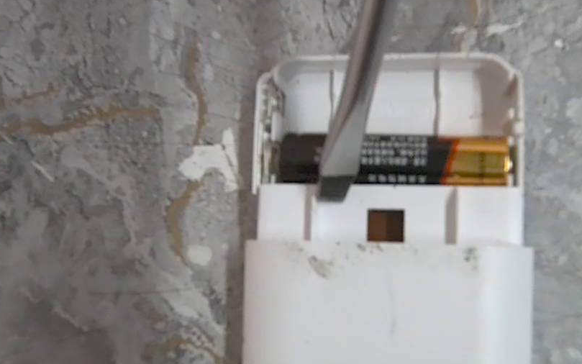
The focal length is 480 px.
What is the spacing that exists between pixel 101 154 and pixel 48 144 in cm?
1.2

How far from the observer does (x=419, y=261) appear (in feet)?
0.263

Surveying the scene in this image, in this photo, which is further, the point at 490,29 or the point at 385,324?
the point at 490,29

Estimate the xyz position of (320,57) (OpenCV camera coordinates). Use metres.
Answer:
(0.007, -0.024, 0.104)

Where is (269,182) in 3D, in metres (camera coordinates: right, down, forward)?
(-0.003, 0.001, 0.102)

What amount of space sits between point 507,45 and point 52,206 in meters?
0.105

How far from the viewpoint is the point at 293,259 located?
0.086 m

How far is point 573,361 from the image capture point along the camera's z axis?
9.0 centimetres

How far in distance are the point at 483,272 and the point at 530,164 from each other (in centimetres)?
3.3

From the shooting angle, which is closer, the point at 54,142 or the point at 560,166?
the point at 560,166

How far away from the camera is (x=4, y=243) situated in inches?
4.67

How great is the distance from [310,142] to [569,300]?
0.062 meters

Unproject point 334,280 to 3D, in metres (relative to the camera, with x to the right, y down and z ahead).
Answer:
(0.008, 0.016, 0.084)

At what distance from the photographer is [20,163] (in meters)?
0.120

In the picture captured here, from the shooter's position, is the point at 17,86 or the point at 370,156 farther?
the point at 17,86

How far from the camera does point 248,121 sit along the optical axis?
0.111 m

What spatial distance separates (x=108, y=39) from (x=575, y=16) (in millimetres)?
103

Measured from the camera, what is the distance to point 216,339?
0.106 metres

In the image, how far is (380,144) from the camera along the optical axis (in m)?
0.092

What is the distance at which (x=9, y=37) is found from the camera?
124mm
